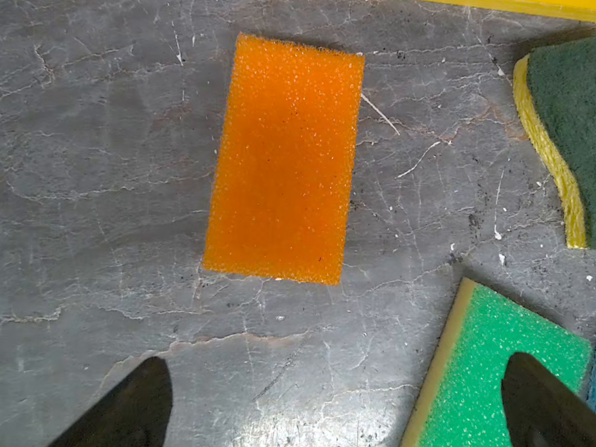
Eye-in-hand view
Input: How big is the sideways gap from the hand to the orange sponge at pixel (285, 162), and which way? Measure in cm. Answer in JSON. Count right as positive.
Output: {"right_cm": -2.7}
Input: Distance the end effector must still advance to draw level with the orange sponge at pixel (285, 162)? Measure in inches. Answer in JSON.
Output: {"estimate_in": 4.4}
